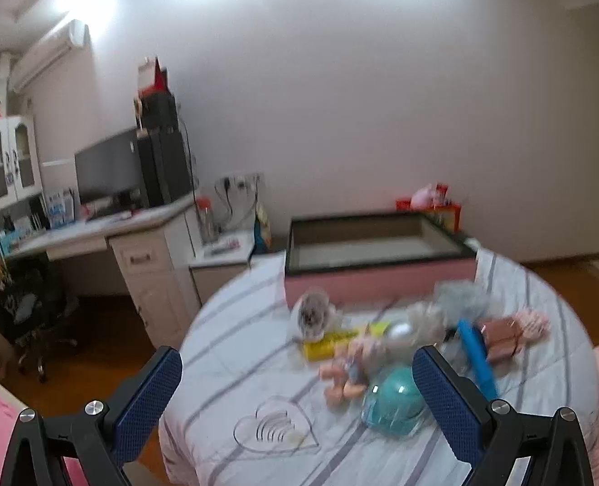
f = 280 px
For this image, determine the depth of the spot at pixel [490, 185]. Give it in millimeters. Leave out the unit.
1472

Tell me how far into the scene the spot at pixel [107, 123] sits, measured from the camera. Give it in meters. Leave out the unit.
1.366

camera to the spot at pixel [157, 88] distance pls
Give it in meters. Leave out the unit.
1.104

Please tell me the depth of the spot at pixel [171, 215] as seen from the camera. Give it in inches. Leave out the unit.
44.5

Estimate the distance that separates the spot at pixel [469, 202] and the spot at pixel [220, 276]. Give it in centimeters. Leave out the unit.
152.2

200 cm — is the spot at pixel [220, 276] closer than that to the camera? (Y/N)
Y.

